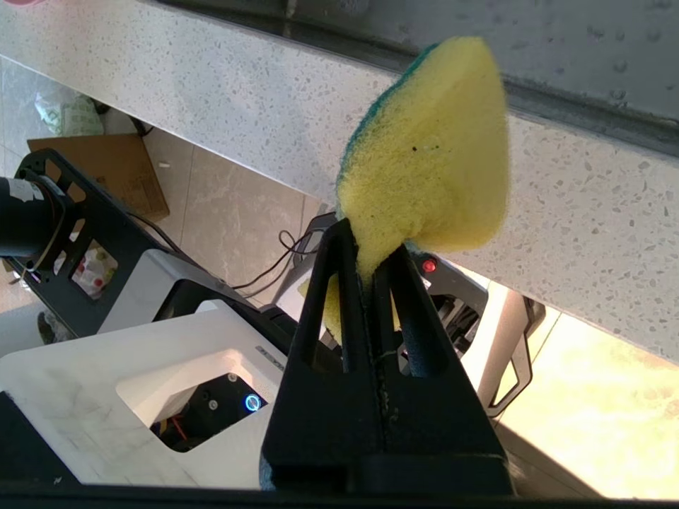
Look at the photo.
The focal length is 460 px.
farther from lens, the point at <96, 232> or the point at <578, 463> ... point at <578, 463>
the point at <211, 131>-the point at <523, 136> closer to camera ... point at <523, 136>
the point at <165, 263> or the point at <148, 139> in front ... point at <165, 263>
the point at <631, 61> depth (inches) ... 15.7
